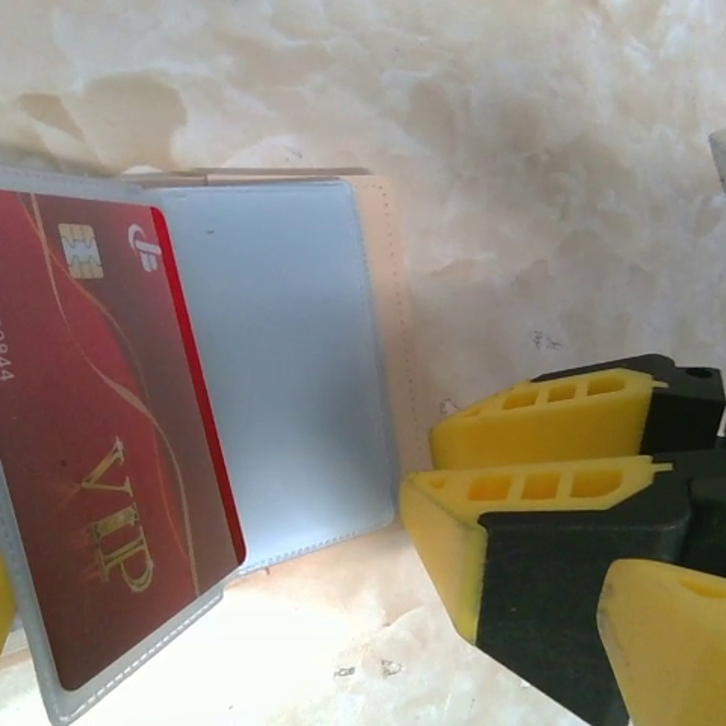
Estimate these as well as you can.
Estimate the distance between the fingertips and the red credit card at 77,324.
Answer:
~62mm
